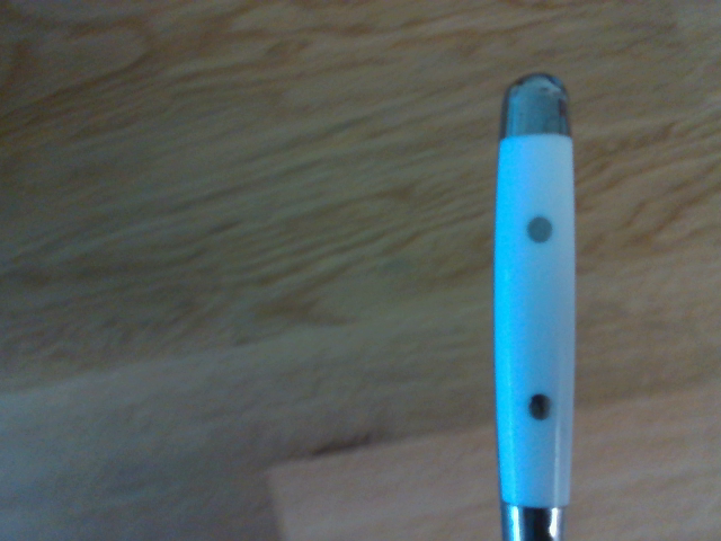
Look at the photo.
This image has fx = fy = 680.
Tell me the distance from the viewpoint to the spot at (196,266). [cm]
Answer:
24.2
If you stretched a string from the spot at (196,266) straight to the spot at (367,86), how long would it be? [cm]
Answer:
8.8
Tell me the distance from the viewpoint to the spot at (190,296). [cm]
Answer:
24.1
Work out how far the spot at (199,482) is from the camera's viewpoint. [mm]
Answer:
233
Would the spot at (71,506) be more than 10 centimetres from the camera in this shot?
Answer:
yes
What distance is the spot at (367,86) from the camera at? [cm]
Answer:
24.2
